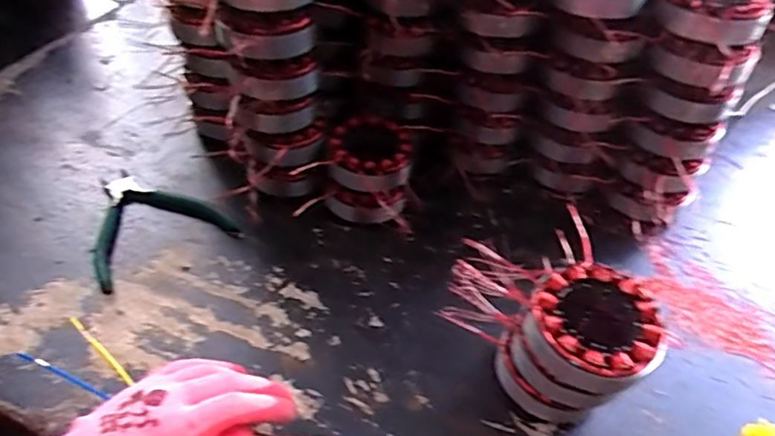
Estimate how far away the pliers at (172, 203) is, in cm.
54.0
